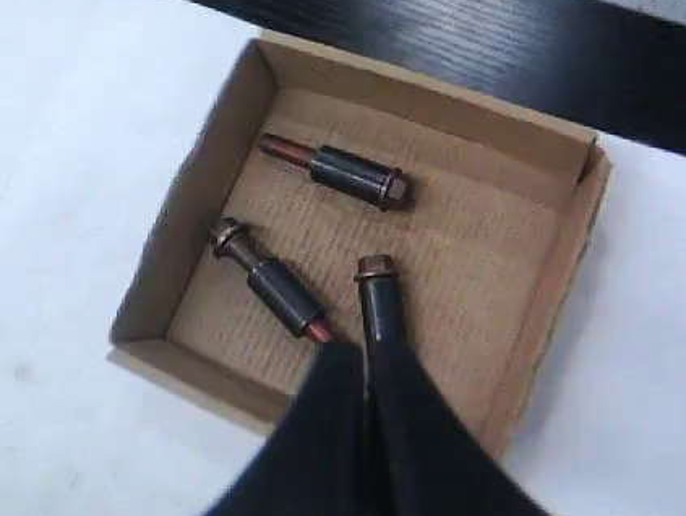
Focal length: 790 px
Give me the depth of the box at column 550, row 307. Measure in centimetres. 31.3 cm
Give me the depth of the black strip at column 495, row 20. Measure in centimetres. 38.3 cm
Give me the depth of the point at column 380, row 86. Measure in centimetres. 35.3 cm
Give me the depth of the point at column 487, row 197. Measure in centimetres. 36.5 cm
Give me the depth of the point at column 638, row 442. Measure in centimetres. 33.8 cm
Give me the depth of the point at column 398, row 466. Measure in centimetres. 8.5 cm
